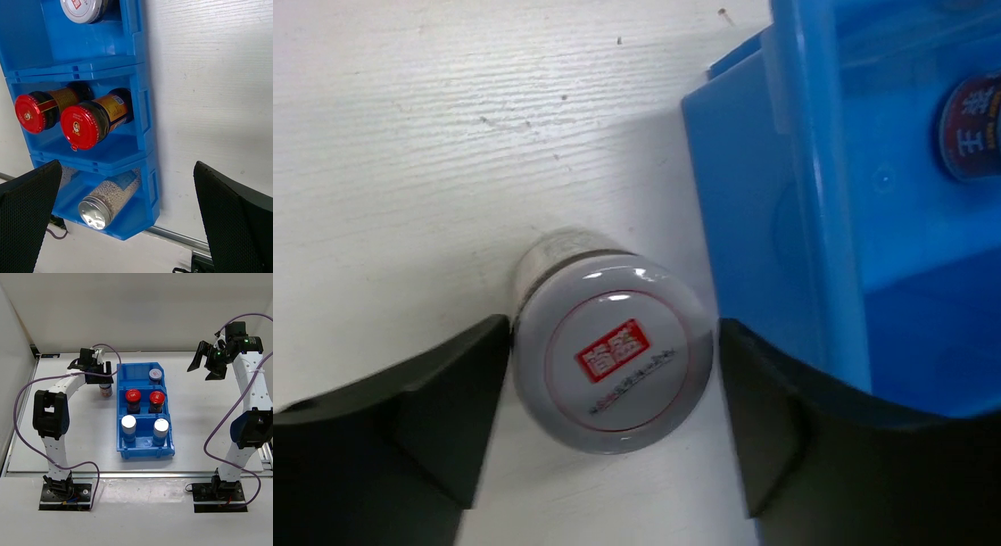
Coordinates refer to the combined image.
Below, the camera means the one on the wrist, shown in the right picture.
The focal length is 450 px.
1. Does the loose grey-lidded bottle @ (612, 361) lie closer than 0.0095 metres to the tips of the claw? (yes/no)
No
